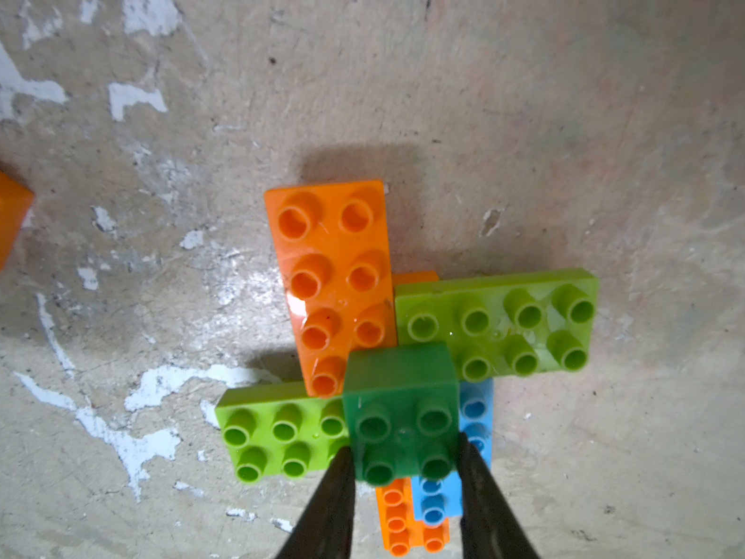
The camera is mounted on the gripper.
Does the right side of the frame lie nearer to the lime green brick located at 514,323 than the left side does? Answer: yes
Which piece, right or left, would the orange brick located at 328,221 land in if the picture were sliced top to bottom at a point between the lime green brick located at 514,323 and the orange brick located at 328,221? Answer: left
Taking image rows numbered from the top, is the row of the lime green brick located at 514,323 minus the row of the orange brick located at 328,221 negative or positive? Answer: positive
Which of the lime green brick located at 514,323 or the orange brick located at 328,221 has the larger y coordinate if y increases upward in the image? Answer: the orange brick
